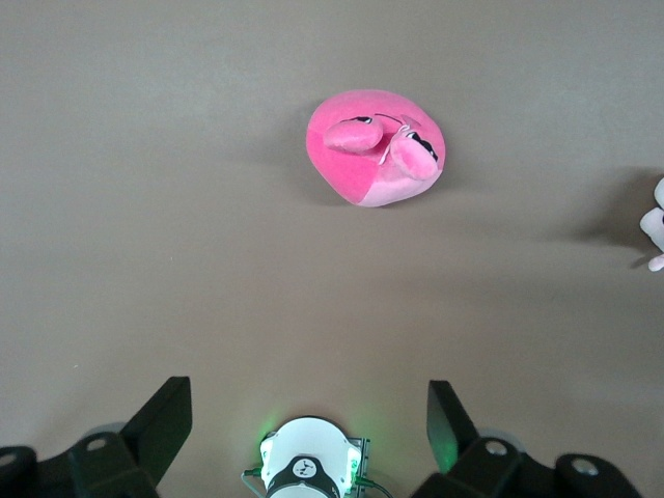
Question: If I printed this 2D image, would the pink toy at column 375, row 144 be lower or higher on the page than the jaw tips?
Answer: Higher.

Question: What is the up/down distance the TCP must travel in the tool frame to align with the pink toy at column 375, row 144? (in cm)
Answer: 15.0 centimeters up.

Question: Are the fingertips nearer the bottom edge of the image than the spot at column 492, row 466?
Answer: No.

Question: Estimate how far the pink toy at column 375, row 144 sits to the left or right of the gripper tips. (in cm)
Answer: 5.0 centimeters right.

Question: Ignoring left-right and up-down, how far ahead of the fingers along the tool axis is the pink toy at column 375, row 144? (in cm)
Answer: Roughly 25.6 centimeters.

